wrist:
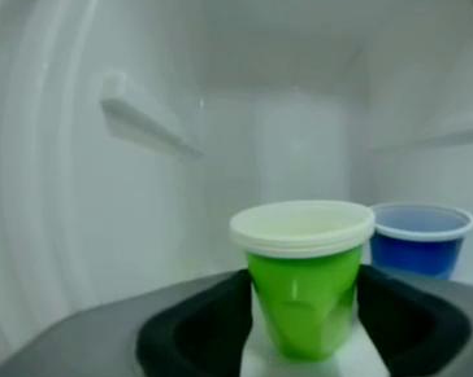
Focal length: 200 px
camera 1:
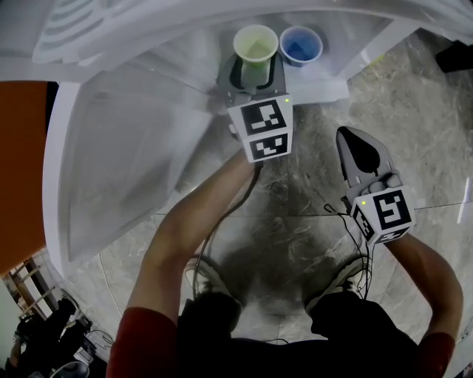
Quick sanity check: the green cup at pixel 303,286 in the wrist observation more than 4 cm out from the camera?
yep
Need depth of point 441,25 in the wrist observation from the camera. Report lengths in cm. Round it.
8 cm
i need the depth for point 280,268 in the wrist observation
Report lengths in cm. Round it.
7 cm
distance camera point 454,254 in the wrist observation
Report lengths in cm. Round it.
6 cm
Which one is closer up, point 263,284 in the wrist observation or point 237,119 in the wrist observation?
point 263,284 in the wrist observation
